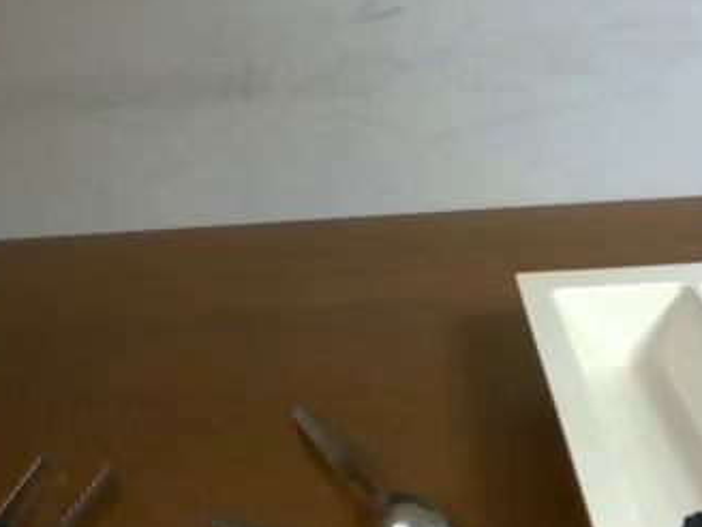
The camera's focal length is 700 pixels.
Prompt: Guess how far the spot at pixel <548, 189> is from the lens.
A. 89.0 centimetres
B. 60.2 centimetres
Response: B. 60.2 centimetres

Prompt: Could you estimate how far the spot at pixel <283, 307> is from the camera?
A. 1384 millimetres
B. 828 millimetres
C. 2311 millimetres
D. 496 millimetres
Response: D. 496 millimetres

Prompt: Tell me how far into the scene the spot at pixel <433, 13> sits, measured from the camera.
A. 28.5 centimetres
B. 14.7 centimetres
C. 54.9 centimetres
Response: C. 54.9 centimetres

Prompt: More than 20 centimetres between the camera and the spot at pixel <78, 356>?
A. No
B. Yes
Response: B. Yes

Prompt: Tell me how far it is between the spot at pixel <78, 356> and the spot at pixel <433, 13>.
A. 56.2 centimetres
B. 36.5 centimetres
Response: B. 36.5 centimetres

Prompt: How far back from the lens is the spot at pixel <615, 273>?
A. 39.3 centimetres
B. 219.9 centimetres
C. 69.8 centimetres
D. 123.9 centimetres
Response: A. 39.3 centimetres

